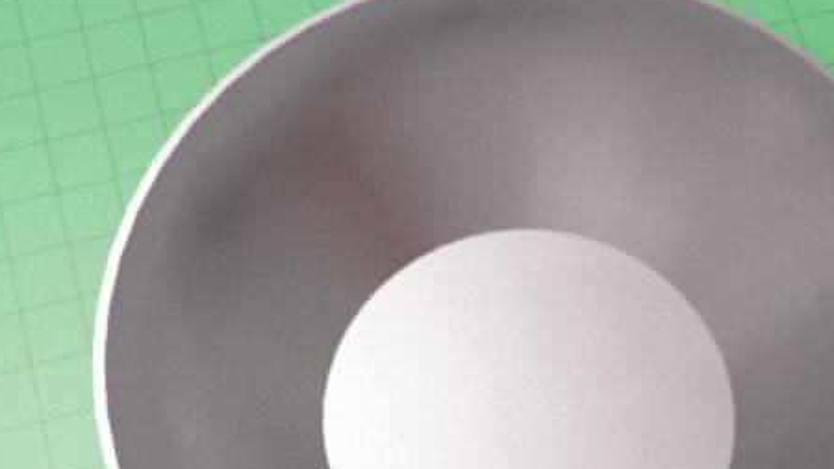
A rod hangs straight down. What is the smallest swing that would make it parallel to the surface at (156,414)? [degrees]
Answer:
42
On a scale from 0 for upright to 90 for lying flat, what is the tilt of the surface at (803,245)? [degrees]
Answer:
48
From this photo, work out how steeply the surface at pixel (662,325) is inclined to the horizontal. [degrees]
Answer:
0
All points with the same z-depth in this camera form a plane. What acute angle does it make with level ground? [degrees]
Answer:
25
